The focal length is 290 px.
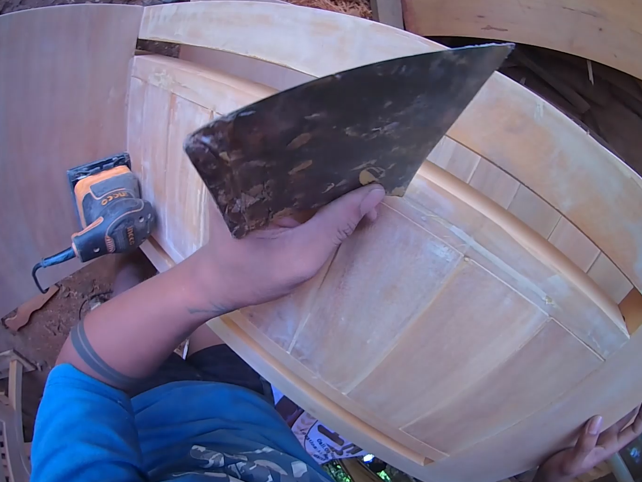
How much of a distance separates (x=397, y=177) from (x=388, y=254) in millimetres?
57

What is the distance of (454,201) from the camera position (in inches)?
5.85

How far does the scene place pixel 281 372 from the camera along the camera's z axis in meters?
0.32

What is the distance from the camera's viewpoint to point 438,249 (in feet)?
0.54

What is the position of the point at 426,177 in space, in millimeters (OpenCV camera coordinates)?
(60, -36, 153)

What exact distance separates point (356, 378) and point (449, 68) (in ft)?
0.85

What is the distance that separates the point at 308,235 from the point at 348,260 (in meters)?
0.07

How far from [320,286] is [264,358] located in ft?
0.53

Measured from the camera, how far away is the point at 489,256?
0.15 metres

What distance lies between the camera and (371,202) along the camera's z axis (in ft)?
0.48

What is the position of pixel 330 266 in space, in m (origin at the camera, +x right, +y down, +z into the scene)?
(0.007, 0.019, 0.215)

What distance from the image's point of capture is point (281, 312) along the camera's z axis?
268 millimetres

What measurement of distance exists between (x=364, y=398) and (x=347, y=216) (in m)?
0.21

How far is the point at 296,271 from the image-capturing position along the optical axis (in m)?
0.14

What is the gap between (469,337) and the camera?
0.17 m

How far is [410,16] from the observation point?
734 millimetres

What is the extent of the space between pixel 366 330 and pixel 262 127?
0.19 metres

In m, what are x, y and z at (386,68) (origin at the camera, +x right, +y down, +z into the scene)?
(0.016, -0.042, 0.061)
